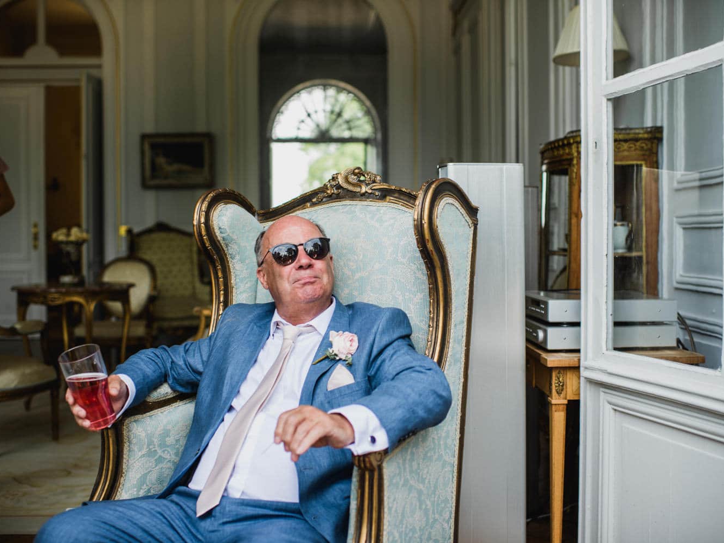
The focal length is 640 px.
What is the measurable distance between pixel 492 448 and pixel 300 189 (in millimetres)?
6259

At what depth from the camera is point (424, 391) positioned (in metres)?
1.26

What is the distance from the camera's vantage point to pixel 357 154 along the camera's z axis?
7.80m

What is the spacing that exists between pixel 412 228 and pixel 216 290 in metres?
0.59

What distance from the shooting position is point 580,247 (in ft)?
7.98

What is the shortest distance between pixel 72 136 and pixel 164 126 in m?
1.66

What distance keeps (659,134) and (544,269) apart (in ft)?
3.68

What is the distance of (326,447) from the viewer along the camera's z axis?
4.40 ft

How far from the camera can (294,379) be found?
1515mm

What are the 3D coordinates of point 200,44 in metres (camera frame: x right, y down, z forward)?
(-1.70, -2.39, 6.78)

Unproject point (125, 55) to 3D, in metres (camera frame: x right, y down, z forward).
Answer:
(-2.48, -2.26, 6.76)

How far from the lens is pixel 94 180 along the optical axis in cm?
639

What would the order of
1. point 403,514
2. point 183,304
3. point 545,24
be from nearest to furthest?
point 403,514 < point 545,24 < point 183,304

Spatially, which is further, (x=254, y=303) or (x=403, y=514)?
(x=254, y=303)

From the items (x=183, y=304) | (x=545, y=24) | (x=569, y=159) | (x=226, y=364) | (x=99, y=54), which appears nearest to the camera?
(x=226, y=364)

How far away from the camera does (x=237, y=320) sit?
5.50ft

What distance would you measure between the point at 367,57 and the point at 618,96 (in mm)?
5992

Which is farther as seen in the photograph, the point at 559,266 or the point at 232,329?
the point at 559,266

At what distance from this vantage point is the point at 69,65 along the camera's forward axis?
6.99m

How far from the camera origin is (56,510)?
2484 mm

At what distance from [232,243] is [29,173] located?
20.2ft

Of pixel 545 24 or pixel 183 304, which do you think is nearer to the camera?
pixel 545 24

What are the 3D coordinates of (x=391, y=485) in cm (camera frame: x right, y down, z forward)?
(6, 42, 124)
